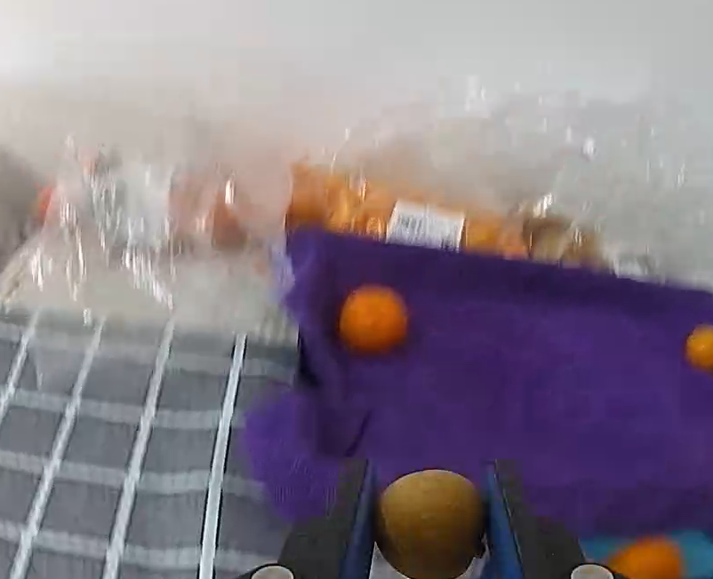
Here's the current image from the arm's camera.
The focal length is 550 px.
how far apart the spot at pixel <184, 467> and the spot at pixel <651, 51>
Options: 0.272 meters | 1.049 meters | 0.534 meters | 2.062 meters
0.534 meters
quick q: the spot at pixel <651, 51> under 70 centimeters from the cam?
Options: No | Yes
Yes
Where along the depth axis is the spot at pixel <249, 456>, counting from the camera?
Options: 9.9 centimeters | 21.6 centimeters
21.6 centimeters
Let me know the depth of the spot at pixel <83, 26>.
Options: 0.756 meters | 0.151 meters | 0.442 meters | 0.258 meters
0.442 meters
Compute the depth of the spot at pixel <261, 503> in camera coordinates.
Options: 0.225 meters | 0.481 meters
0.225 meters
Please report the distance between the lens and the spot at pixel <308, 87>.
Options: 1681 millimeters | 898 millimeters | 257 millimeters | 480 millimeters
480 millimeters
